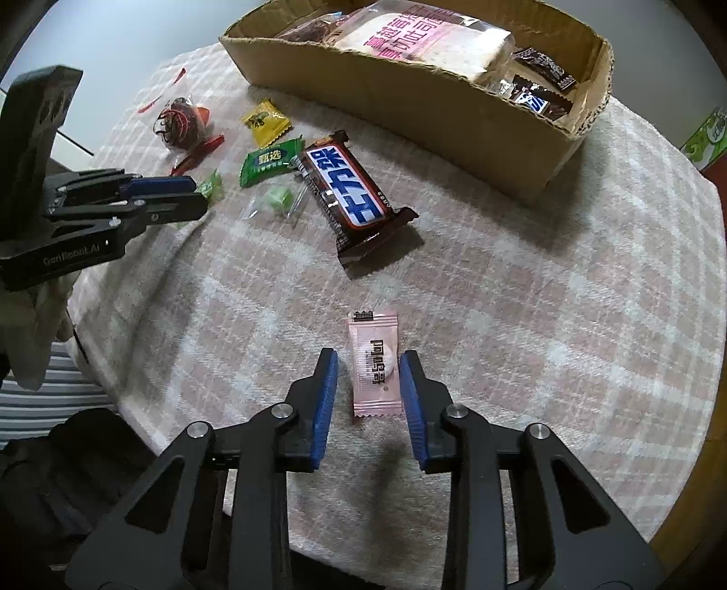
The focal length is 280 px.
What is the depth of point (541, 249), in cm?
12.5
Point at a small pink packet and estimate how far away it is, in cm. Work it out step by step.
Position in the image: (372, 330)
Opposite edges: (371, 311), (377, 415)
Span in pixels = sqrt((377 - 371)**2 + (415 - 311)**2) = 104 px
True span ~ 4.9 cm
Depth = focal length * true span / span in pixels = 280 * 4.9 / 104 = 13.2 cm
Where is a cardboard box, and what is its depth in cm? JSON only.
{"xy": [508, 146], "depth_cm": 9.8}
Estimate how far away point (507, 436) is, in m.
0.069
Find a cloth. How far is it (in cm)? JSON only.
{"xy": [576, 314], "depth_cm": 11.5}
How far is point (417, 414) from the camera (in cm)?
8.1
